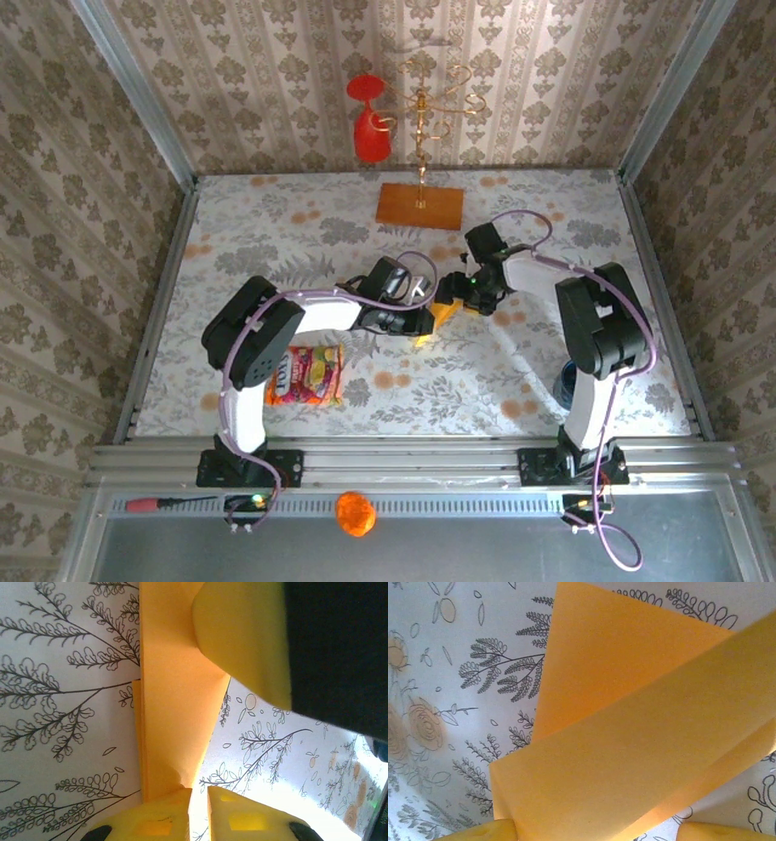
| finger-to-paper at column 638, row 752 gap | 3.6 centimetres |
